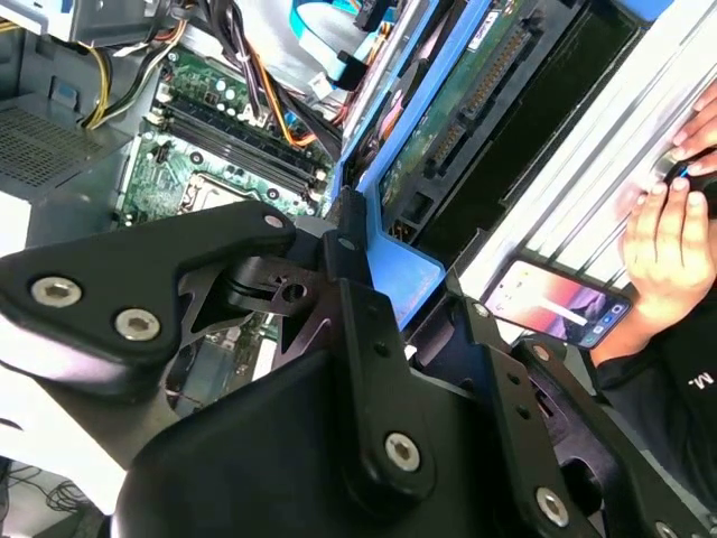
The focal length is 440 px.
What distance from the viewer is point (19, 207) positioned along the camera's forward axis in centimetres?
27.3

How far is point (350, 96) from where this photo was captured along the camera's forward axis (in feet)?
1.050

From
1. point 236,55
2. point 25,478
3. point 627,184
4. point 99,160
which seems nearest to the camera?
point 236,55

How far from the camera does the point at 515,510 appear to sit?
6.6 centimetres

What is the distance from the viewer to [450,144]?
0.413 ft

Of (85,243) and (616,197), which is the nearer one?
(85,243)

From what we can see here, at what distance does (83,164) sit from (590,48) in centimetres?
34.8

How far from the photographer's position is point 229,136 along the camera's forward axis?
0.382 metres

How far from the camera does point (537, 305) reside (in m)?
0.493

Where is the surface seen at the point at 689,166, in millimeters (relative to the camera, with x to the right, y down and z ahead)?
(299, -90, 395)

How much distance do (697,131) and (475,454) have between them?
444 mm

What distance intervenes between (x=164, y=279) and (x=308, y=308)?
42 mm

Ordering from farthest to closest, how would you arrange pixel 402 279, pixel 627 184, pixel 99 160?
pixel 627 184
pixel 99 160
pixel 402 279

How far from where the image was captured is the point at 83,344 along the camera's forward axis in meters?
0.060

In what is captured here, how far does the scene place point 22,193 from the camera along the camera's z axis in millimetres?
275

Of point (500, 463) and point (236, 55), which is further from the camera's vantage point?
point (236, 55)

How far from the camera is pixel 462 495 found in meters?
0.070

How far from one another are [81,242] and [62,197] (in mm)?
288

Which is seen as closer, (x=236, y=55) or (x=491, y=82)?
(x=491, y=82)

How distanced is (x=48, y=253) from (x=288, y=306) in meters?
0.053

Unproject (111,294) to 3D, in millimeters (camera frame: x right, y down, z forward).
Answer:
(-38, 4, 69)

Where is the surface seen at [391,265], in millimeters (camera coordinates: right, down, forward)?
(10, 0, 129)

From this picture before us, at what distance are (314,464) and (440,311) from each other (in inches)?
2.91
